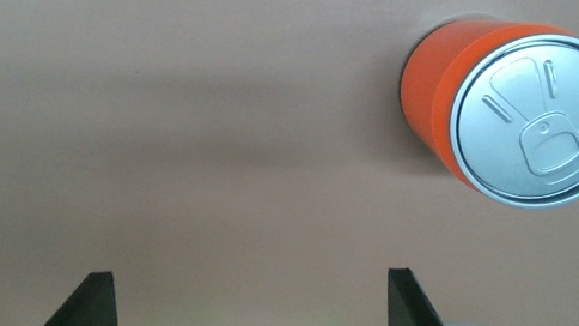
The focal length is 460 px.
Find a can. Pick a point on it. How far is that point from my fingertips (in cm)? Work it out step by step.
Where the fingertips would meet: at (252, 276), depth ≈ 16.4 cm
Can: at (520, 106), depth ≈ 41.9 cm
Ahead = object depth − fingertip depth = 41.9 − 16.4 = 25.5 cm
Right of the fingertips ≈ 22.7 cm
Down from the fingertips ≈ -6.1 cm
Total distance = √(ahead² + right² + down²) = √(25.5² + 22.7² + (-6.1)²) = 34.7 cm
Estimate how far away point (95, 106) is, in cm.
66.2
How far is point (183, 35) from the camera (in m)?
0.632
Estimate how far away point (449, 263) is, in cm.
67.6
